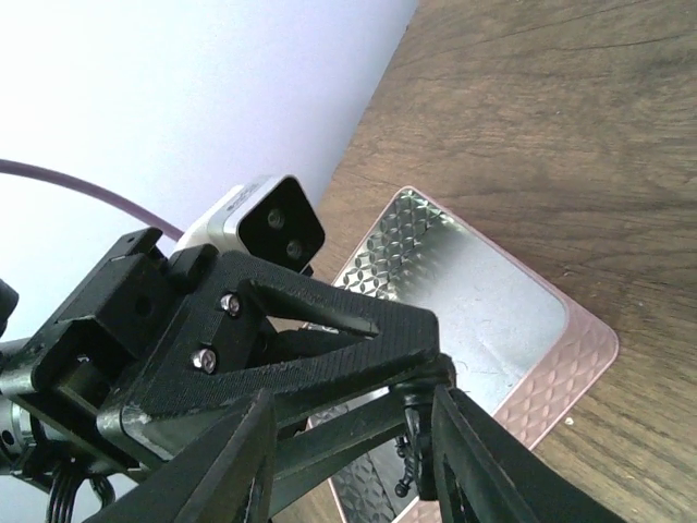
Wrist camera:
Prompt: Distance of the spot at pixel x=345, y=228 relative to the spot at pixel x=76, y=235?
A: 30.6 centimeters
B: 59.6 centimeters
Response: A

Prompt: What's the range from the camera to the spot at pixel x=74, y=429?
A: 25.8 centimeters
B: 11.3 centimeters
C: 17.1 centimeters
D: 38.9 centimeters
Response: B

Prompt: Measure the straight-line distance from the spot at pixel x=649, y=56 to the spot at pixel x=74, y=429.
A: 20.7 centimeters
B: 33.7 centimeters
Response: B

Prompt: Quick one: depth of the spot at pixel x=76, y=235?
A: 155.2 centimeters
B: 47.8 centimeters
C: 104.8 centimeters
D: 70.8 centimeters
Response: B

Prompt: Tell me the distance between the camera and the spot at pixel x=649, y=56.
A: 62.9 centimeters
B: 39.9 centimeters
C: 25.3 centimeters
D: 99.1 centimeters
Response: C

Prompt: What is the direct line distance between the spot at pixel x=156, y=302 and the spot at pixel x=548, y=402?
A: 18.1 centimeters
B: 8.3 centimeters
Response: A

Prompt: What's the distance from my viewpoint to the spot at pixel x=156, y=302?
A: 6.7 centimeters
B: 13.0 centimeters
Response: B

